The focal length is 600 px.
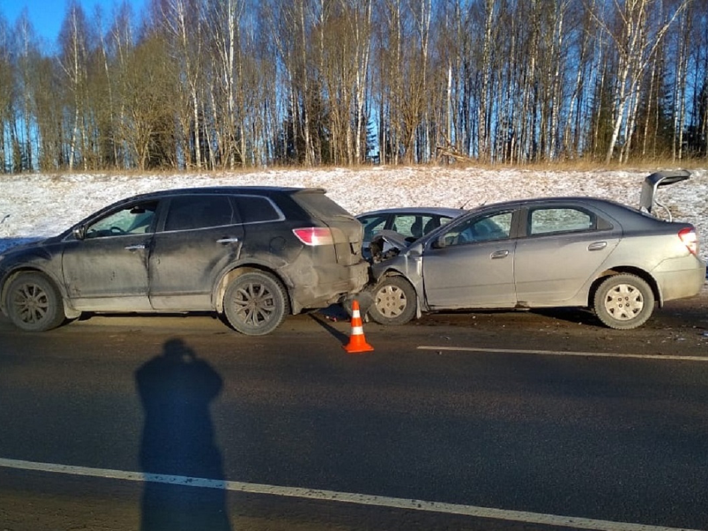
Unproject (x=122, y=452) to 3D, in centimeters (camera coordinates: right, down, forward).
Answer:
(-161, 130, 420)

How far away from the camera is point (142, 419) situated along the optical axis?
4.82 meters

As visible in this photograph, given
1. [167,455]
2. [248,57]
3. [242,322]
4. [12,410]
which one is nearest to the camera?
[167,455]

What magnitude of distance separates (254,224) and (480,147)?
29.6 metres

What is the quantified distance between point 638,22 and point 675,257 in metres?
22.7

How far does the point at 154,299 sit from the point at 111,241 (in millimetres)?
958

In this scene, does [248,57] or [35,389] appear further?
[248,57]

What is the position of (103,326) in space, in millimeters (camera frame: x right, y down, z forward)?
(-3625, 879, 8754)

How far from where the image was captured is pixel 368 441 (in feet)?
13.9

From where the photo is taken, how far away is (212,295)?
753cm

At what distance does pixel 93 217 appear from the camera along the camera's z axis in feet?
26.4

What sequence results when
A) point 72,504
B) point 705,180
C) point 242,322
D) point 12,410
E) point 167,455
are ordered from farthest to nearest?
point 705,180
point 242,322
point 12,410
point 167,455
point 72,504

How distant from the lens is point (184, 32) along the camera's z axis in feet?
110

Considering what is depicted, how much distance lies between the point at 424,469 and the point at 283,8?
34.6 m

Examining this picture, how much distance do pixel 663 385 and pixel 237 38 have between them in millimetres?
34034

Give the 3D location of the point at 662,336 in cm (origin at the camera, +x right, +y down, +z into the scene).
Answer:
(372, 85, 711)

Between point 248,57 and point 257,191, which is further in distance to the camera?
point 248,57

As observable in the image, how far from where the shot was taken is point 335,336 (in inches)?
301

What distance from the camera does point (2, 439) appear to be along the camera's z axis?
177 inches

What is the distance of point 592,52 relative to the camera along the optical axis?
3344 cm

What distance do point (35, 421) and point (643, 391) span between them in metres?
5.04

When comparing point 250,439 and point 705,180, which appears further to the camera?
point 705,180

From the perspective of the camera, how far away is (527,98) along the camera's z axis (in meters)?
34.0
